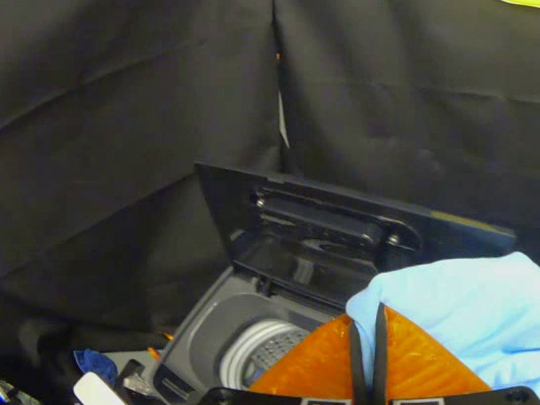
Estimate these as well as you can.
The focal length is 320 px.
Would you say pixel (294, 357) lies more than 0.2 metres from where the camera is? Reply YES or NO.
NO

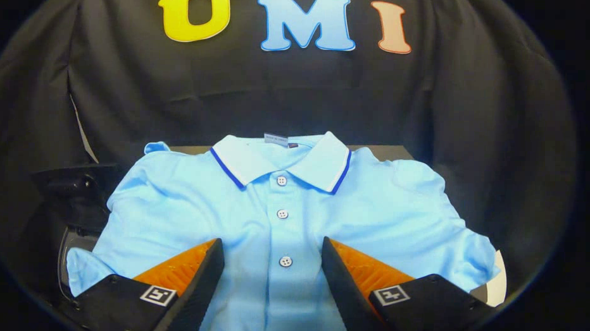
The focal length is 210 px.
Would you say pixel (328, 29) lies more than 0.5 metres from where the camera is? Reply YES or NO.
YES

